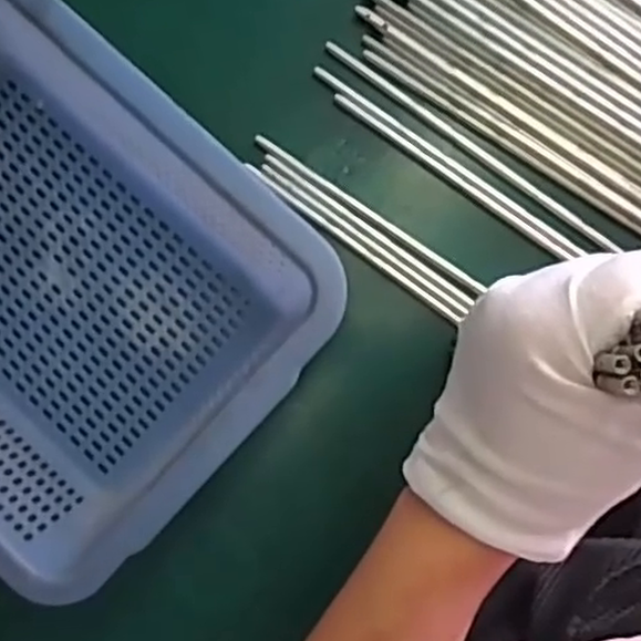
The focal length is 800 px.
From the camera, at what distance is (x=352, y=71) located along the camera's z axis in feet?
1.587

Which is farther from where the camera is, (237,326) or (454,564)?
(237,326)

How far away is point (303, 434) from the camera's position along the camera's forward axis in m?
0.511

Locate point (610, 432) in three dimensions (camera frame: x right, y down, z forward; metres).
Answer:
(0.083, 0.033, 0.243)

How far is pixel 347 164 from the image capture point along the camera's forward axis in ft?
1.591

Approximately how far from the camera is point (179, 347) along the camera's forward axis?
18.90 inches

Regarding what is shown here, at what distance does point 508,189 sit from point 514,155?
2.0cm

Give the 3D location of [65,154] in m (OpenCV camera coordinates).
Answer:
(-0.159, -0.103, 0.486)

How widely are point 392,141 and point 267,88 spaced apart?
81 mm

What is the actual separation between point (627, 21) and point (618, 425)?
312 millimetres

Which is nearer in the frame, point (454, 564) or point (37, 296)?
point (454, 564)

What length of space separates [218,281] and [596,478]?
284 mm

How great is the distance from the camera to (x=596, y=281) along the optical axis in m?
0.244

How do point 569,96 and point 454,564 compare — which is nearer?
point 454,564

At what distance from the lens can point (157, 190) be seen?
479 mm

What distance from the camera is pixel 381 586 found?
0.932ft

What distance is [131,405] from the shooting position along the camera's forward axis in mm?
478

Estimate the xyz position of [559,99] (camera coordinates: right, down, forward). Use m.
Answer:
(0.133, -0.125, 0.472)

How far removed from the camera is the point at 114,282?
48.2cm

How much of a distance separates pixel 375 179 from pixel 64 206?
191 millimetres

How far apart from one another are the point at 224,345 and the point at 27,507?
0.146 meters
